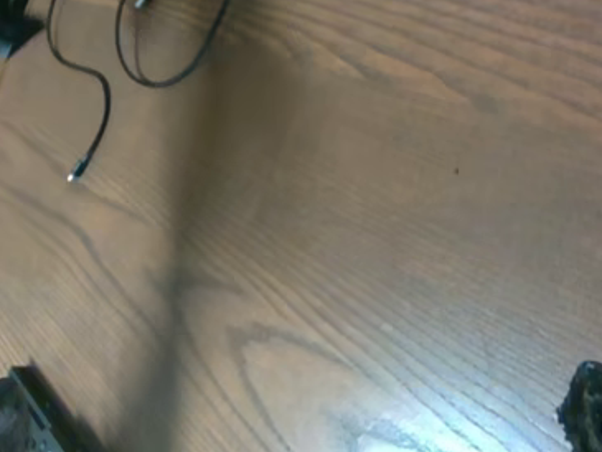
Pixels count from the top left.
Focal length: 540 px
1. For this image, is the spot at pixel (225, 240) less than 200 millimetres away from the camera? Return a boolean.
false
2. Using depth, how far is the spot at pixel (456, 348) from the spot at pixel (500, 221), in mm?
78
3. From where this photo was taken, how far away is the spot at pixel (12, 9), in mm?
422
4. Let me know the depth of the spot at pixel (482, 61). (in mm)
339
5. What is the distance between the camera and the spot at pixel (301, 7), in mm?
439
